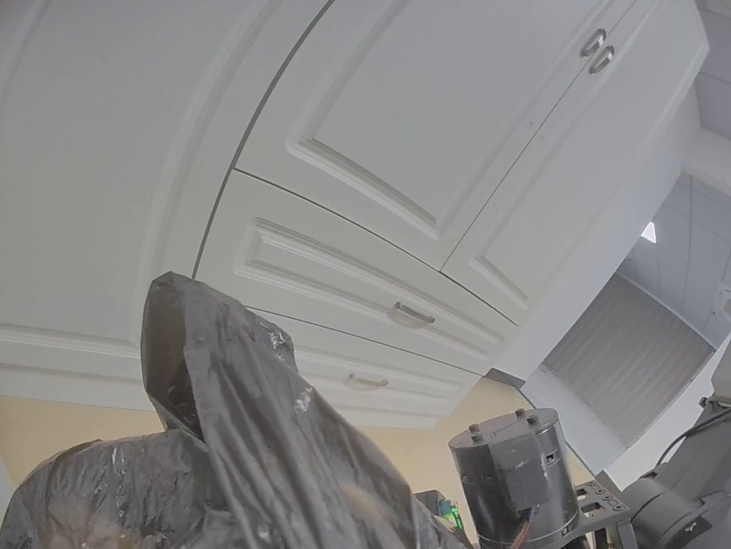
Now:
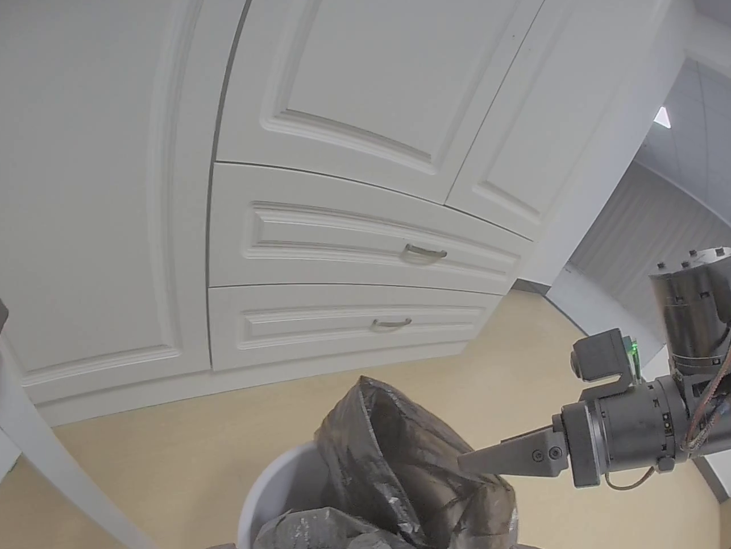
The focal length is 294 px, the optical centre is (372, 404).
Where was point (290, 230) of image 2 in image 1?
[286, 258]
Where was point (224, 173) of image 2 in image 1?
[238, 183]
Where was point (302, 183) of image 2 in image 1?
[309, 214]
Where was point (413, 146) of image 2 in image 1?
[421, 207]
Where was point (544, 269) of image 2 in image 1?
[521, 364]
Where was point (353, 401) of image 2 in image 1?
moved
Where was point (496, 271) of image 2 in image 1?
[479, 349]
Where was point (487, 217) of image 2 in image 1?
[479, 293]
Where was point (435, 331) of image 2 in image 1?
[410, 400]
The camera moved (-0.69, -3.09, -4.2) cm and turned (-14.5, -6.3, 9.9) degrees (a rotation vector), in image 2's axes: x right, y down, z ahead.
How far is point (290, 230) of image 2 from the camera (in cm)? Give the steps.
Match in image 1: (286, 258)
Lens distortion: too large to triangulate
Depth by eye ≈ 39.0 cm
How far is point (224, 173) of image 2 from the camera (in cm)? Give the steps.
Match in image 1: (238, 183)
Lens distortion: too large to triangulate
Depth by eye ≈ 28.2 cm
